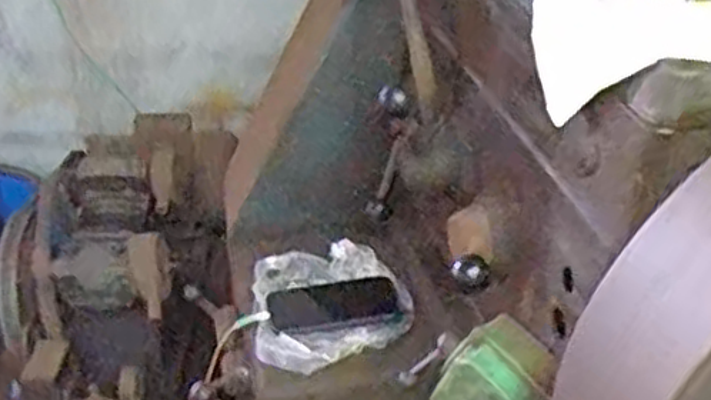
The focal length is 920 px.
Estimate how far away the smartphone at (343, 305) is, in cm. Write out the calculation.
Opposite edges: (268, 315), (400, 297)
Real span parallel to the image plane ≈ 16.9 cm
Apparent span = √((400 − 268)² + (315 − 297)²) = 133 px
Distance = focal length × real span / apparent span = 920 × 16.9 / 133 = 116.9 cm
